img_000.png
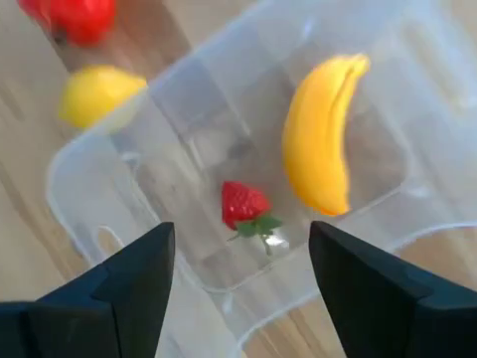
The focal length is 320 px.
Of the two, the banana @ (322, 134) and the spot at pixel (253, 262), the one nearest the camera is the banana @ (322, 134).
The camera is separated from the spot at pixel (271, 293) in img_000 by 238 mm.
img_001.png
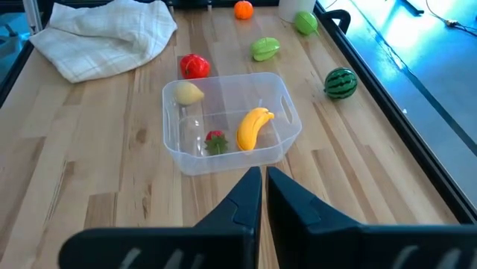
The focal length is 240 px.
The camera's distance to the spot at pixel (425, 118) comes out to 2029 mm.
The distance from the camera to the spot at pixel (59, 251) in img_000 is 243 mm.
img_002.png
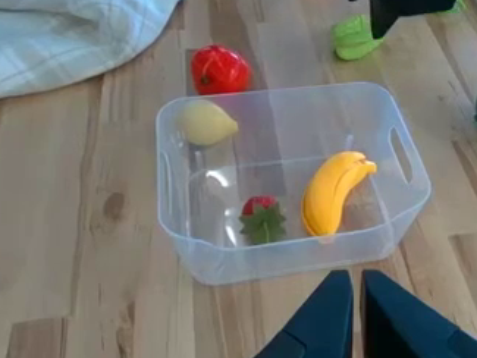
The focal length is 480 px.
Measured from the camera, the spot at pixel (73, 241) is 422 mm away.
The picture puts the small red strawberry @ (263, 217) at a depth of 414 mm.
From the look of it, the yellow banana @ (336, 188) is 402 mm from the camera.
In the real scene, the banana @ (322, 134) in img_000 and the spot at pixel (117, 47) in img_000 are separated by 157 mm, point to point.
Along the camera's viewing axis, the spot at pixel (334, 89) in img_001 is 487 mm out.
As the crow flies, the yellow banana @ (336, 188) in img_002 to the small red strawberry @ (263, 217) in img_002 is 68 mm.
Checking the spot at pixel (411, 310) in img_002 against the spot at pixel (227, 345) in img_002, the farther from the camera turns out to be the spot at pixel (227, 345) in img_002.
